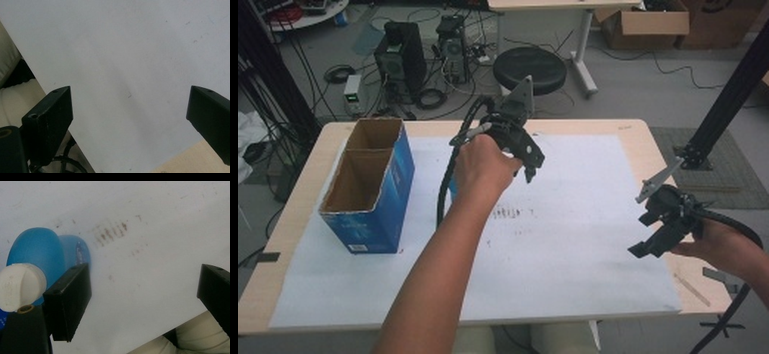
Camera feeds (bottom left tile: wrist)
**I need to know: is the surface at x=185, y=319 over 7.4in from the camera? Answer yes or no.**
yes

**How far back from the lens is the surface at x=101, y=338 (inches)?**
approx. 12.8in

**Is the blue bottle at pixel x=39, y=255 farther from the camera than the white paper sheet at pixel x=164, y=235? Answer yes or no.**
no

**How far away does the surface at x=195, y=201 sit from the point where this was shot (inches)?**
approx. 11.5in

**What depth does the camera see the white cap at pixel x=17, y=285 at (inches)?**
approx. 4.6in

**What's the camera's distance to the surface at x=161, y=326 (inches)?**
approx. 12.7in

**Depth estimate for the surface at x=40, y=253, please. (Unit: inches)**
approx. 5.7in

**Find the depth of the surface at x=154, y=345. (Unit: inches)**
approx. 17.9in

